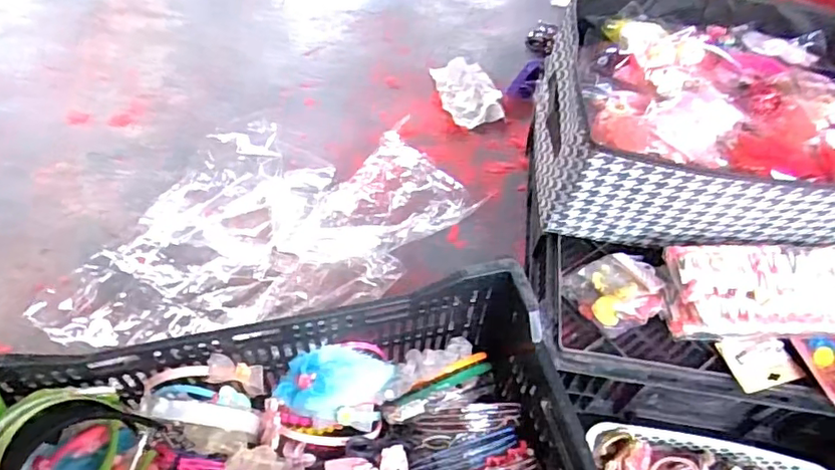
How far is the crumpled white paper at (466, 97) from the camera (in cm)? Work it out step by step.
Opposite edges: (455, 57), (481, 125)
Real span: about 15.3 cm
Span in the image = sqrt((481 - 455)^2 + (125 - 57)^2) = 73 px
Focal length: about 580 px
Distance = focal length * real span / span in the image = 580 * 15.3 / 73 = 121.6 cm
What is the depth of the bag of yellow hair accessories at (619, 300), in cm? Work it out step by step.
Opposite edges: (578, 311), (656, 271)
Real span: about 10.3 cm
Span in the image = sqrt((656 - 578)^2 + (311 - 271)^2) = 88 px
Distance = focal length * real span / span in the image = 580 * 10.3 / 88 = 67.9 cm
